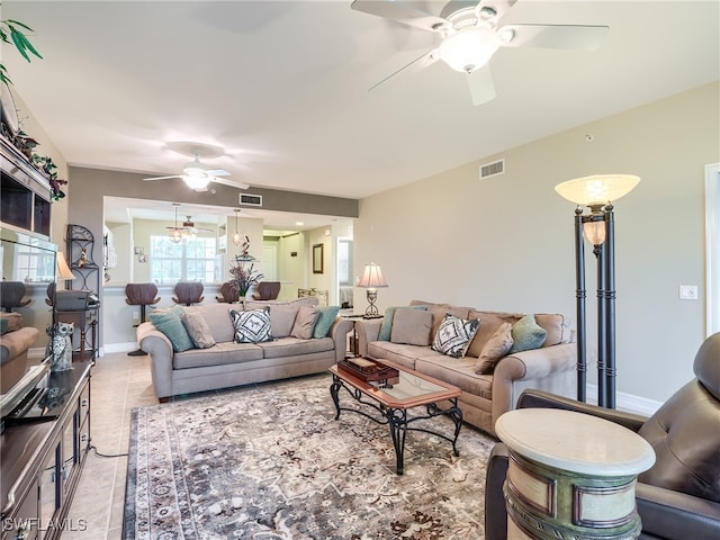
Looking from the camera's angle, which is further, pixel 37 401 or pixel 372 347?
pixel 372 347

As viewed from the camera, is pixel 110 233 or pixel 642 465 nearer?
pixel 642 465

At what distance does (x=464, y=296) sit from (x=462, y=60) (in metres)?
3.55

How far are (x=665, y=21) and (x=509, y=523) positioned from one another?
278 centimetres

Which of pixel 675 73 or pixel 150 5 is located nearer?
pixel 150 5

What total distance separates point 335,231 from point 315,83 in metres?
6.96

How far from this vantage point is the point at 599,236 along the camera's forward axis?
2344mm

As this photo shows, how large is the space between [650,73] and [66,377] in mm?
4429

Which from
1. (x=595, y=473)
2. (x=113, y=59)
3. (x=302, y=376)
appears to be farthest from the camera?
(x=302, y=376)

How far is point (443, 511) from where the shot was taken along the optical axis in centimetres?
190

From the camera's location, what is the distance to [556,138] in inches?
153

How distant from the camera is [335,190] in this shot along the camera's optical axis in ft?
21.6

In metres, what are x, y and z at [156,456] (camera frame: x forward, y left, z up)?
(2.43, 1.35, -1.24)

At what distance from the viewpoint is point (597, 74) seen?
2705 millimetres

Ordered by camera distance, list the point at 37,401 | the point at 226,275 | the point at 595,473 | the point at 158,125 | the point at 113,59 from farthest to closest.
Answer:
the point at 226,275, the point at 158,125, the point at 113,59, the point at 37,401, the point at 595,473

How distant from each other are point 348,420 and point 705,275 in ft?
10.1

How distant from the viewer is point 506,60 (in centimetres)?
249

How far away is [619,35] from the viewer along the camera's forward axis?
225 centimetres

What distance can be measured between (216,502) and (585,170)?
4.15 meters

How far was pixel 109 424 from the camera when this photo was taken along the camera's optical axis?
2.95 meters

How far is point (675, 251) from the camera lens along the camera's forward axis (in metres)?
3.06

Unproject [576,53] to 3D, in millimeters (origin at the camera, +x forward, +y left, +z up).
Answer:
(2412, -1433, 1433)

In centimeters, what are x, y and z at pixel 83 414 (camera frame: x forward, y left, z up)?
(223, 169, -89)
